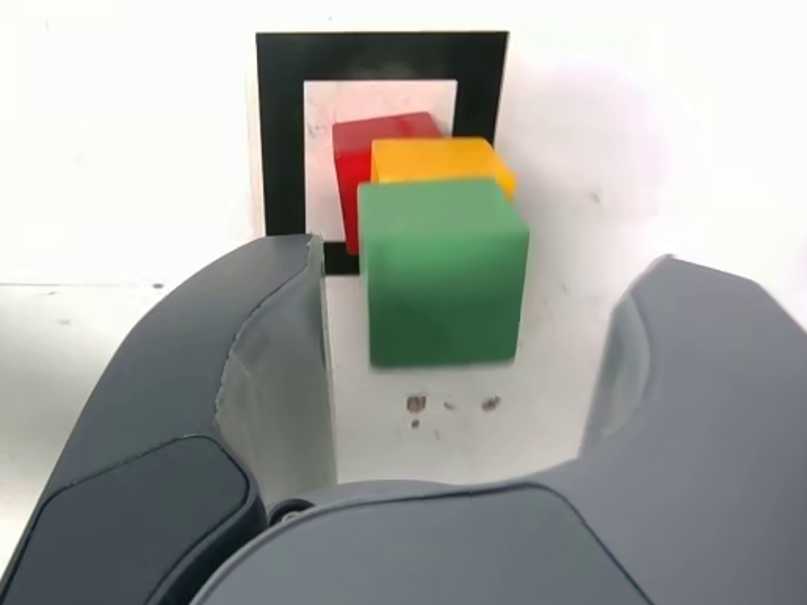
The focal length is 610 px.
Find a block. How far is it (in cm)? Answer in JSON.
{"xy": [353, 135], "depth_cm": 23.4}
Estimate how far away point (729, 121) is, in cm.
25.0
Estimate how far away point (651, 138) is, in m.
0.254
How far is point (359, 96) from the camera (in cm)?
24.6
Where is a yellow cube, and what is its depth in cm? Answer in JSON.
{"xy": [439, 159], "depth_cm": 19.6}
